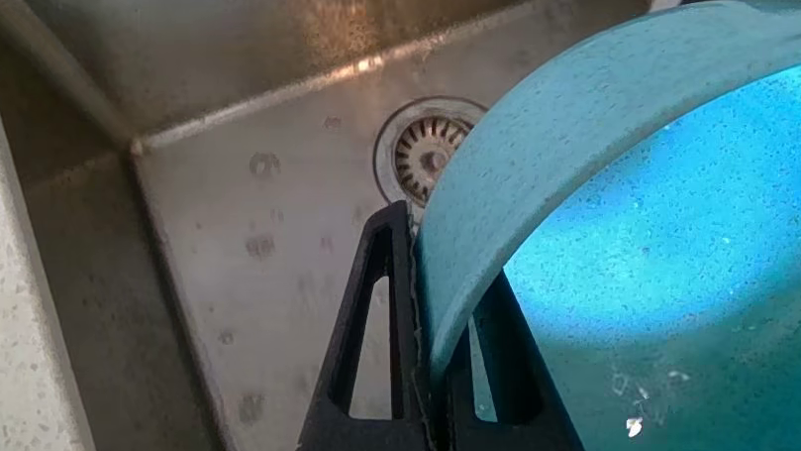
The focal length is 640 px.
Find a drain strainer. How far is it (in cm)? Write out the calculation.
Location: (423, 135)
Endpoints: (384, 195), (448, 97)
Size in the image = √((448 − 384)² + (195 − 97)²) = 117 px
Real size ≈ 9.6 cm
Depth = focal length × real size ÷ size in the image = 640 × 9.6 ÷ 117 = 52.5 cm
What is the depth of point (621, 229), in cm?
15.3
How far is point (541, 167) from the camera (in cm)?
8.4
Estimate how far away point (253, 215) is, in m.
0.490
